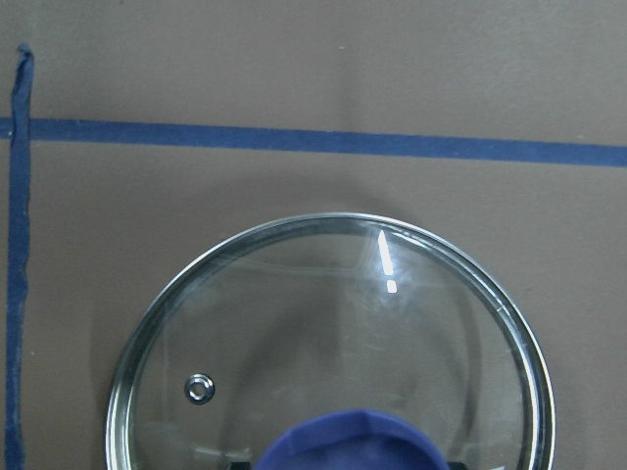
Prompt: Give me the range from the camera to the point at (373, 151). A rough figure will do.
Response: 21 centimetres

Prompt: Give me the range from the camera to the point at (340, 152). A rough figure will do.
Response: 21 centimetres

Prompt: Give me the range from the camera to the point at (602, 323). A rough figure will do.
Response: 21 centimetres

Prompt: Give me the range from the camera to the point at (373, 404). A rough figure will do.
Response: 21 centimetres

